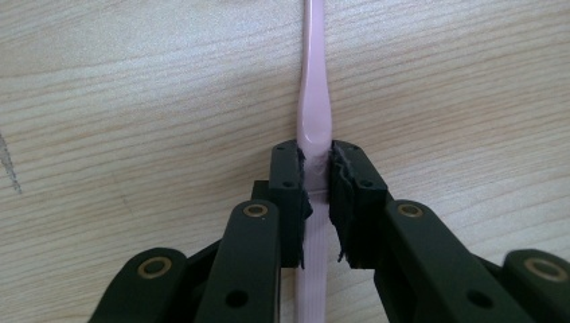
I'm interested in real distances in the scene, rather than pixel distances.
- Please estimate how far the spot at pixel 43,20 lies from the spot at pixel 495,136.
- About 6.4 inches.
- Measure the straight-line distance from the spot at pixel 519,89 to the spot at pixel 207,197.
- My estimate is 4.8 inches.
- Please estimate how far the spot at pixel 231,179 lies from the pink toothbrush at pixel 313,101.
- 1.6 inches or so.
